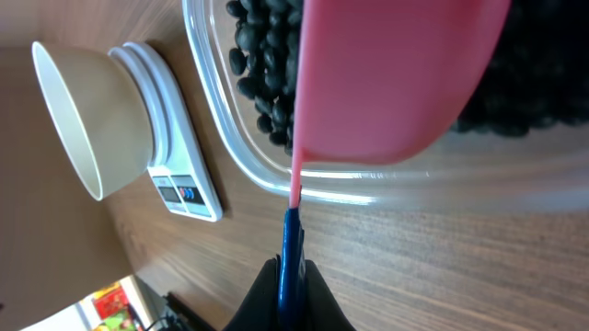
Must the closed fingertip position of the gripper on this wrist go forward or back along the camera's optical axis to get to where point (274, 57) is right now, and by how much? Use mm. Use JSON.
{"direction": "forward", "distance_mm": 36}

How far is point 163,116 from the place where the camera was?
0.31 meters

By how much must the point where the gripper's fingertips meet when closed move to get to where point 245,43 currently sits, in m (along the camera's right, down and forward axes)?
(-0.021, -0.090, 0.040)

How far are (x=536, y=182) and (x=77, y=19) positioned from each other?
0.65 metres

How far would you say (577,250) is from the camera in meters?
0.12

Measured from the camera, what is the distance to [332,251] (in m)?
0.24

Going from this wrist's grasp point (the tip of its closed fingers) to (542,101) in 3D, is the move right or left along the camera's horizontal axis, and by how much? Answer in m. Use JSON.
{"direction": "right", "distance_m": 0.067}

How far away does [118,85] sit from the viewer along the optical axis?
284mm

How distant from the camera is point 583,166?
11.3cm

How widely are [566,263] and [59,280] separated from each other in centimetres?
117.4

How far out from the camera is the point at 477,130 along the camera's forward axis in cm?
9.7

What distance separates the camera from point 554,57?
0.243ft

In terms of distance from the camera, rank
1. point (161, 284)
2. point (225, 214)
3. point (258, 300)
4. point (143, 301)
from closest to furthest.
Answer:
1. point (258, 300)
2. point (225, 214)
3. point (161, 284)
4. point (143, 301)

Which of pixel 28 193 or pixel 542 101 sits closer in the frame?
pixel 542 101

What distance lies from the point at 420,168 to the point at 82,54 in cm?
30.7

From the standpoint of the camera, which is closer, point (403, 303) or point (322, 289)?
point (322, 289)

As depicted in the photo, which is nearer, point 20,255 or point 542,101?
point 542,101

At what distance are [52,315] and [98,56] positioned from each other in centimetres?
98.3

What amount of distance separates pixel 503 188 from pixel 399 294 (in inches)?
4.10

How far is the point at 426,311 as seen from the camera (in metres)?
0.19

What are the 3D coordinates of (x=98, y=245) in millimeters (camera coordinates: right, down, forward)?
(-630, 266, 969)

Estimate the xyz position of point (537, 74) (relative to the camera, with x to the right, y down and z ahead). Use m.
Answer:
(0.065, -0.024, 0.077)

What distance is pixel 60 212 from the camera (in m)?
0.90

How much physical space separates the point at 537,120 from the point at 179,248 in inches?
21.82

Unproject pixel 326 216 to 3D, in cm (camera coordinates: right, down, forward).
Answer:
(2.6, 3.9, 22.7)

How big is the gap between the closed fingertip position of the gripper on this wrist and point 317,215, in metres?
0.14

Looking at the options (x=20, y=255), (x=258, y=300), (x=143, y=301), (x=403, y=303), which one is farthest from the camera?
(x=143, y=301)
